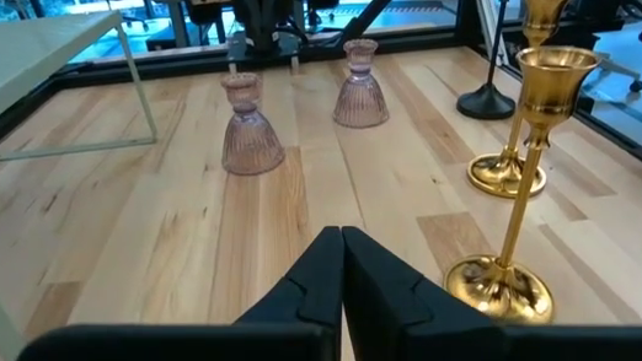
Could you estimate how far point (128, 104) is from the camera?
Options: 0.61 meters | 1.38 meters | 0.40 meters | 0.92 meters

0.61 meters

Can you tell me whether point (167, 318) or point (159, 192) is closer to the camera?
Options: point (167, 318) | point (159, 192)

point (167, 318)

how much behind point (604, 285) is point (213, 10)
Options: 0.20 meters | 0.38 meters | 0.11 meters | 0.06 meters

0.20 meters

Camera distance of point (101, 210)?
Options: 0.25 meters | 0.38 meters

0.38 meters

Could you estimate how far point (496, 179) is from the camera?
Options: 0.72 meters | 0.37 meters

0.37 meters

